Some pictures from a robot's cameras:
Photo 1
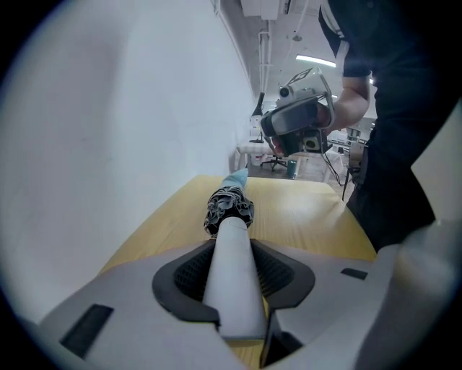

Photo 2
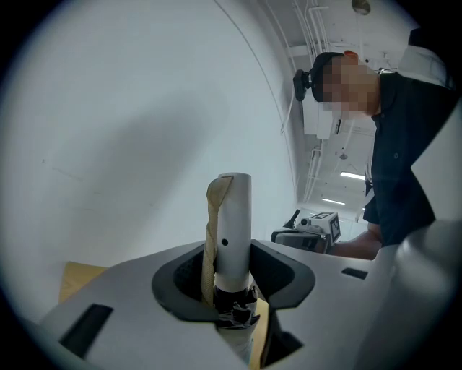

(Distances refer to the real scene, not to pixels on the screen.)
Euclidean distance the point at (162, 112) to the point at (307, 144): 143.9 inches.
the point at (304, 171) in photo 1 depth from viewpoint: 86.4 inches.
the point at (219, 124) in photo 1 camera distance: 32.8 inches.
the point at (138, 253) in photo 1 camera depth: 7.6 inches.
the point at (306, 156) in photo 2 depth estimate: 128.9 inches.
